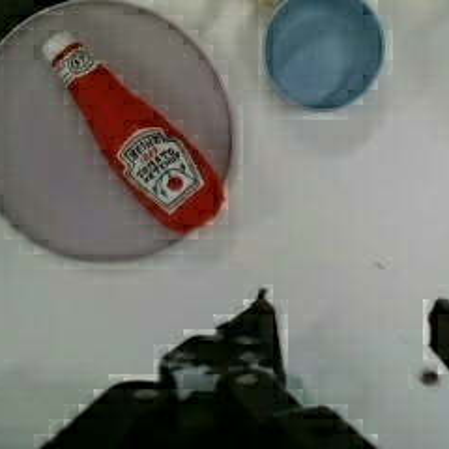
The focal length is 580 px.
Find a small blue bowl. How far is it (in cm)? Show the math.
Position in the image: (324, 51)
Opposite edges: (264, 55), (382, 55)
Apparent size = 382 - 264 = 118 px
True size ~ 11.0 cm
Distance = focal length * true size / apparent size = 580 * 11.0 / 118 = 54.1 cm
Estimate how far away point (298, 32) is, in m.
0.550
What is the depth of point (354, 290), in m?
0.563
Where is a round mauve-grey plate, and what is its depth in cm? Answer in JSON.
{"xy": [27, 176], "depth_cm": 54.8}
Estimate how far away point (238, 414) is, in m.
0.098
